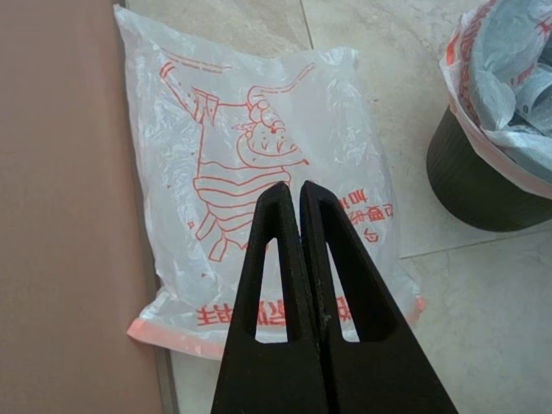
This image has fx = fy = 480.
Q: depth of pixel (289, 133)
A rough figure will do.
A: 0.72 m
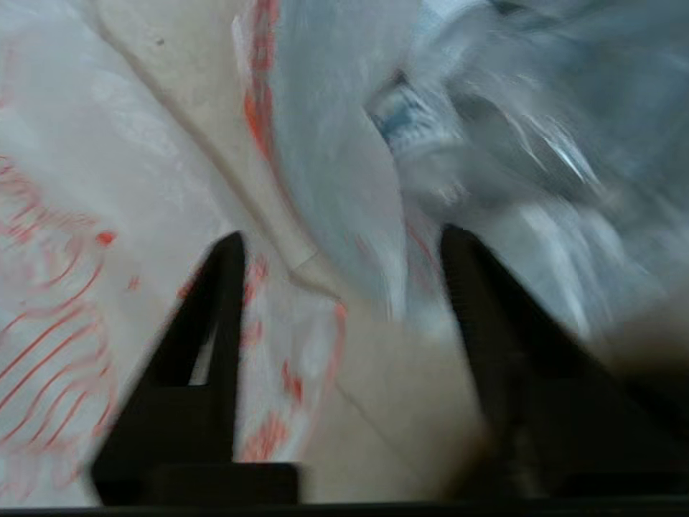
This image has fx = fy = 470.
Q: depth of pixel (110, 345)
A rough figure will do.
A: 0.39 m
